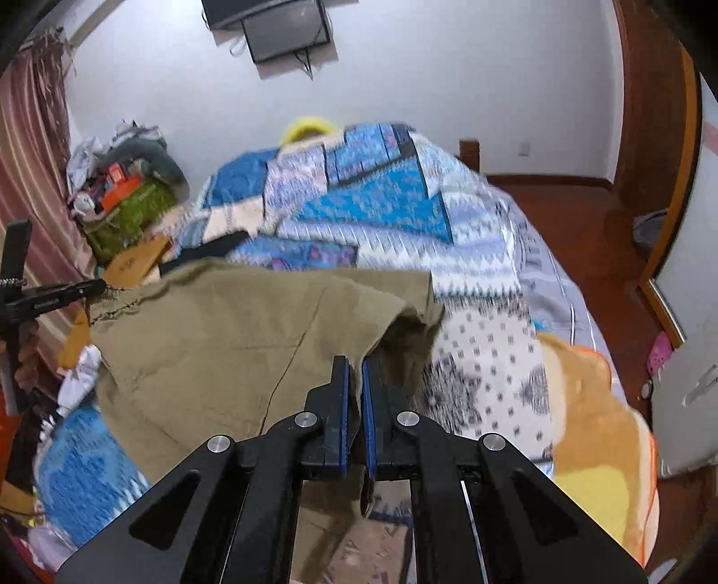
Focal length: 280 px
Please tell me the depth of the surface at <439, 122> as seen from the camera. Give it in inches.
The depth is 48.9 inches.

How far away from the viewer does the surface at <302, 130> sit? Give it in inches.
About 50.7 inches from the camera.

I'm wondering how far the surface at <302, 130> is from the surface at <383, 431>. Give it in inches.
My estimate is 61.3 inches.

